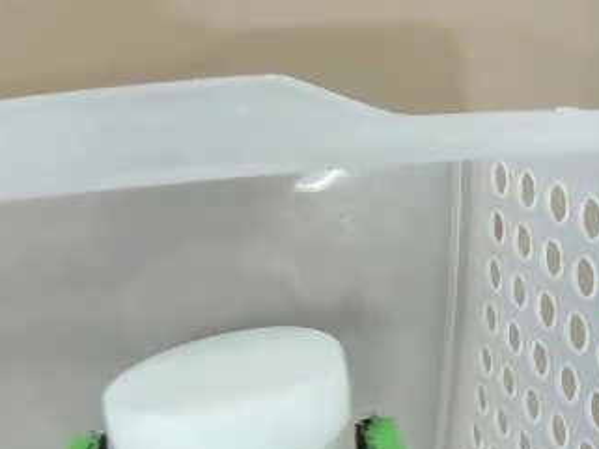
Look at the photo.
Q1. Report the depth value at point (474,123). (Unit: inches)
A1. About 3.3 in

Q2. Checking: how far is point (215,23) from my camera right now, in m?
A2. About 0.146 m

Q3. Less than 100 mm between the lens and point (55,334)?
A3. No

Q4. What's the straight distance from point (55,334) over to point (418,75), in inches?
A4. About 4.2 in

